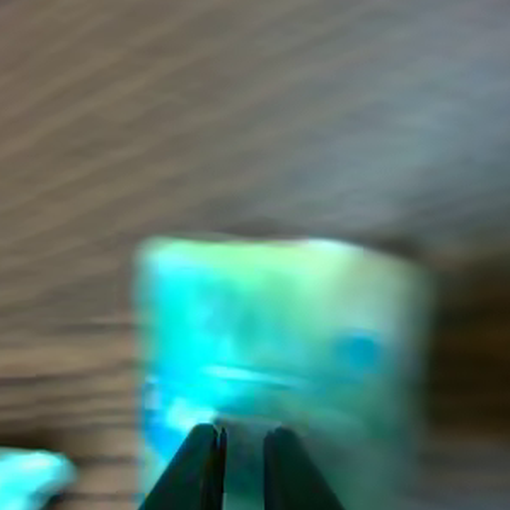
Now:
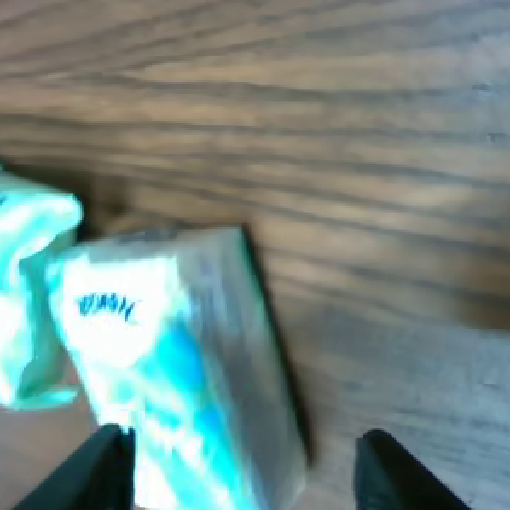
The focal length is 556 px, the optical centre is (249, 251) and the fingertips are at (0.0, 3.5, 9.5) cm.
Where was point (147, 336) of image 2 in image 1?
out of view
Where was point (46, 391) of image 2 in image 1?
out of view
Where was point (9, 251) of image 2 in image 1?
out of view
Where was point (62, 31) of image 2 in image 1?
[17, 293]
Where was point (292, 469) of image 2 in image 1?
out of view
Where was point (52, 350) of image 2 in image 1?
out of view
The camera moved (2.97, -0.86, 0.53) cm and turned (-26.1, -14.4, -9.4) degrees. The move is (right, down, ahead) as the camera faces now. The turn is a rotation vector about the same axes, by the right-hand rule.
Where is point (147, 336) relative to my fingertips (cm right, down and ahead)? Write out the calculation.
Match in image 1: out of view, so can't triangulate
Depth by eye: about 11.9 cm
Right of the camera = (x - centre x) * depth / focal length = (147 - 249) * 11.9 / 556 = -2.2 cm
Down from the camera = (y - centre y) * depth / focal length = (336 - 251) * 11.9 / 556 = 1.8 cm
From the fingertips = (right, down, depth) - fingertips = (-2.2, 1.8, 11.9) - (0.0, 3.5, 9.5) = (-2.2, -1.7, 2.4) cm
If I closed now, would that point be between the fingertips? no
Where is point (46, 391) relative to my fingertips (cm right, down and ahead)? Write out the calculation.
Match in image 1: out of view, so can't triangulate
Depth by eye: about 16.9 cm
Right of the camera = (x - centre x) * depth / focal length = (46 - 249) * 16.9 / 556 = -6.2 cm
Down from the camera = (y - centre y) * depth / focal length = (391 - 251) * 16.9 / 556 = 4.3 cm
From the fingertips = (right, down, depth) - fingertips = (-6.2, 4.3, 16.9) - (0.0, 3.5, 9.5) = (-6.2, 0.8, 7.4) cm
If I closed now, would that point be between the fingertips? no
